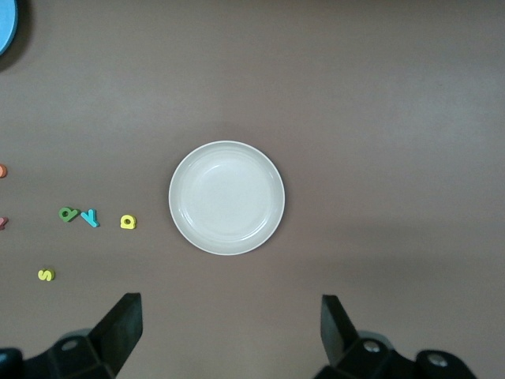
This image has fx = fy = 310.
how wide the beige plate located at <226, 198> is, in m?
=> approximately 0.199 meters
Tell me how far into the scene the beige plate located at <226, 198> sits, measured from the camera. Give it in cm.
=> approximately 54.2 centimeters
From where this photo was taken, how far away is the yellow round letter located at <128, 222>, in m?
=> approximately 0.552 meters
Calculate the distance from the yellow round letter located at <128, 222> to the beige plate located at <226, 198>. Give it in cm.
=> approximately 18.6 centimeters
